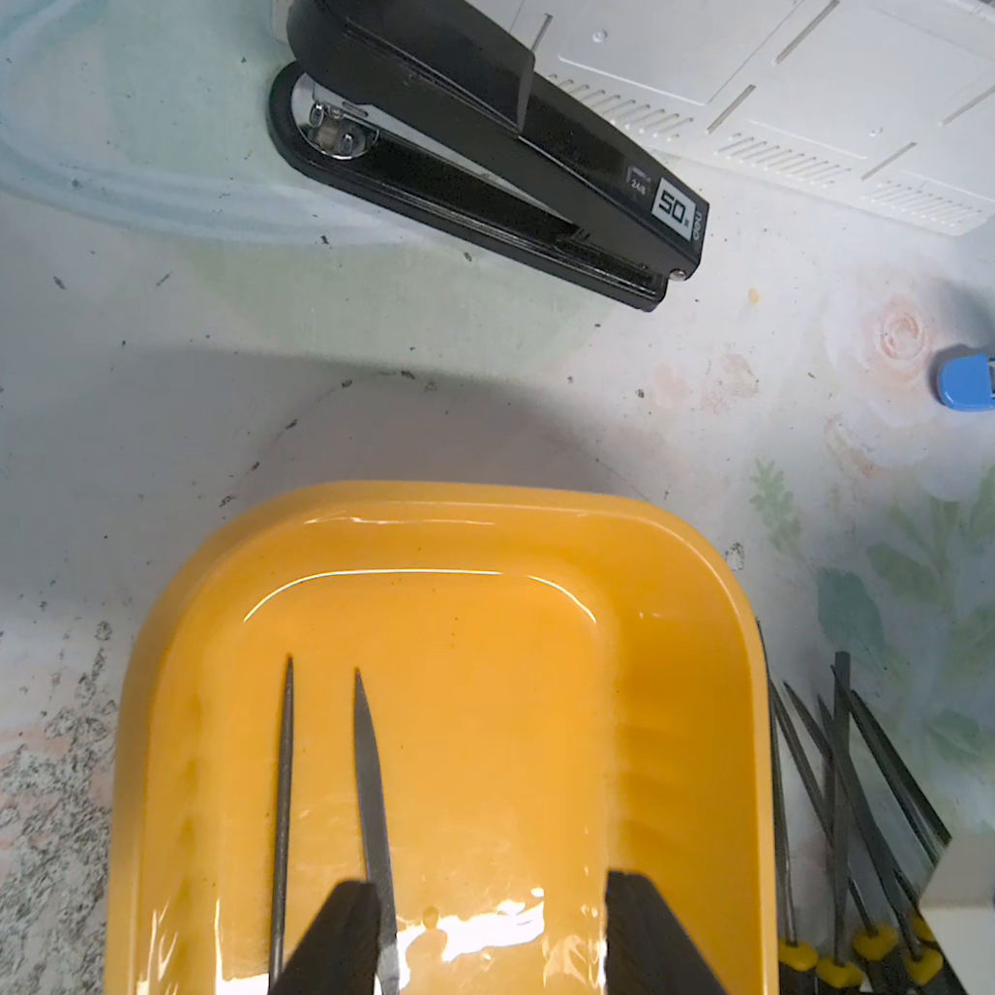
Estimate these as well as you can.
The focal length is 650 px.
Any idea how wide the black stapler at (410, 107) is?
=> around 2.3 inches
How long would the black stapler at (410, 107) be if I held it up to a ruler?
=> around 5.7 inches
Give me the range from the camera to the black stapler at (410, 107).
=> around 7.2 inches
